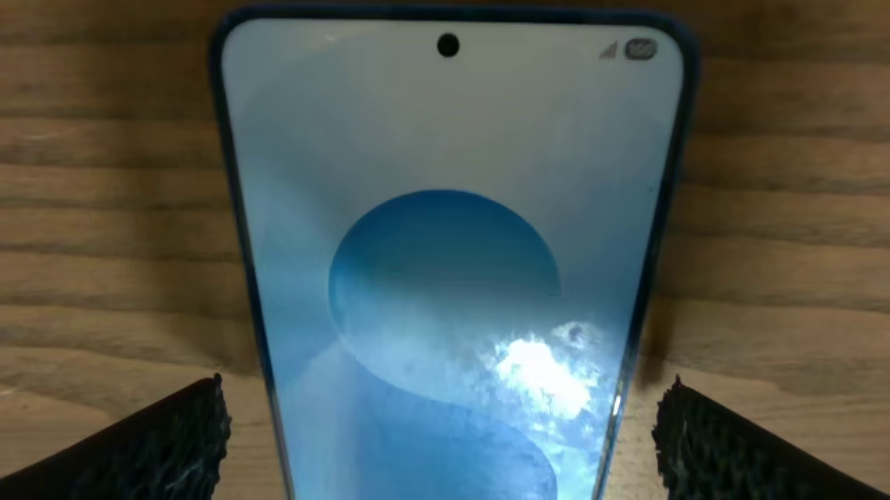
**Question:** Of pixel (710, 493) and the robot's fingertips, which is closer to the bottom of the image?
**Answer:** Pixel (710, 493).

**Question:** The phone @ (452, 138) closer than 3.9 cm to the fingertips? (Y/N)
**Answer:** N.

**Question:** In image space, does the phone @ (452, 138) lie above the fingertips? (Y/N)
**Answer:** Y.

